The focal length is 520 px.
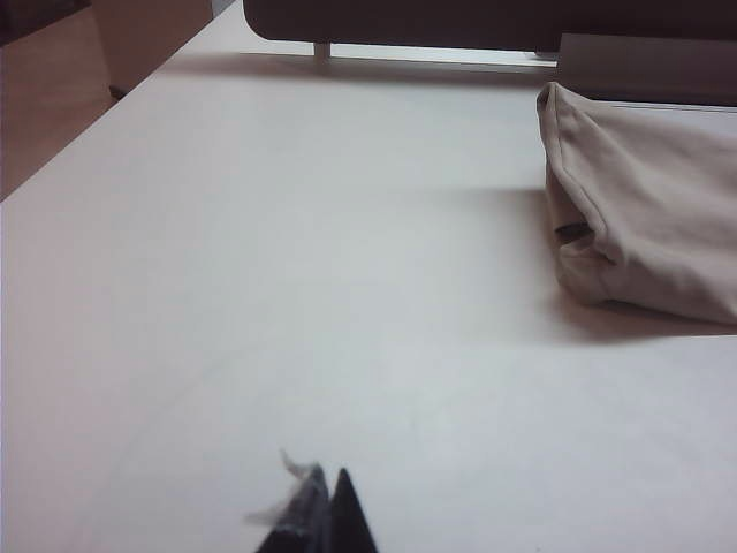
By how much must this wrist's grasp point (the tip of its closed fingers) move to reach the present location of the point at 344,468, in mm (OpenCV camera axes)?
(-6, 46, 137)

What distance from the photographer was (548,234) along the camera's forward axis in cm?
38.8

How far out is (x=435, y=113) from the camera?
581mm

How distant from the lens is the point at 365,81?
26.05 inches

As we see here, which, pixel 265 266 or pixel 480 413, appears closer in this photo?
pixel 480 413

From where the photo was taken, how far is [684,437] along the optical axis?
0.817ft

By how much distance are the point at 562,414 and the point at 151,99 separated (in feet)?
1.799

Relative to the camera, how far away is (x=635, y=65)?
0.687m

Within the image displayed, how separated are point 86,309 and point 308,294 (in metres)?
0.129

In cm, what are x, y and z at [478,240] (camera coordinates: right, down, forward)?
(7.3, -2.7, 38.0)

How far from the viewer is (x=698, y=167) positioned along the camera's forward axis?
1.337 feet

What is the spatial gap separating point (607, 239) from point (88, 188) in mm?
391

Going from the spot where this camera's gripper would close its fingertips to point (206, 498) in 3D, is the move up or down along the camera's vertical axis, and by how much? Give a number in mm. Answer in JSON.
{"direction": "down", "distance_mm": 54}

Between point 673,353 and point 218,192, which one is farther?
point 218,192

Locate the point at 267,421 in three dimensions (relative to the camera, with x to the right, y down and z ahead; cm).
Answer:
(-5.3, 6.8, 25.0)

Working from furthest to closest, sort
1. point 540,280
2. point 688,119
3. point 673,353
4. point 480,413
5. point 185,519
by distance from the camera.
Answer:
point 688,119 > point 540,280 > point 673,353 > point 480,413 > point 185,519

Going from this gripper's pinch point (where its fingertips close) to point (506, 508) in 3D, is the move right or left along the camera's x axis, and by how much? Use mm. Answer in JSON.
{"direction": "right", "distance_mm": 62}

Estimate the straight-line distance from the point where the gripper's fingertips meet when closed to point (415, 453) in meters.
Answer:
0.152

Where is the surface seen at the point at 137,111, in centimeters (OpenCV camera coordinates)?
(-25.8, -17.9, 56.3)

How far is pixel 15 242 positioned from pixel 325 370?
251mm

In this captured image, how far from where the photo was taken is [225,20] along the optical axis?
902mm

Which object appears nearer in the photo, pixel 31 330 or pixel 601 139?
pixel 31 330

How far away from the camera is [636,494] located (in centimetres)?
22.5

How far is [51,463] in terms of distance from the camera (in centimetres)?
23.0

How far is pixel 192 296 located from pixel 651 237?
28.9 cm

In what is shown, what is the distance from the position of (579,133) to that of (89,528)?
0.380m

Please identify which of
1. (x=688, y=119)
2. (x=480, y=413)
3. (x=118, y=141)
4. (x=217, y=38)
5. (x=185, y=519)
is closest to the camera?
(x=185, y=519)
